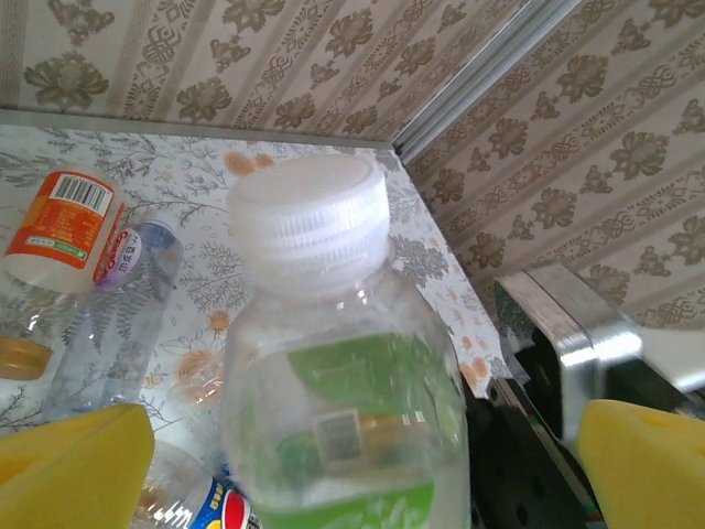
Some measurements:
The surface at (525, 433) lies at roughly 155 mm from the camera.
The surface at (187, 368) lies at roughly 369 mm from the camera.
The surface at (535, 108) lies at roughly 675 mm from the camera.
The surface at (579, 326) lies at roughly 113 mm from the camera.
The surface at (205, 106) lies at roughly 519 mm from the camera.
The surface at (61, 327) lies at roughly 324 mm from the camera.
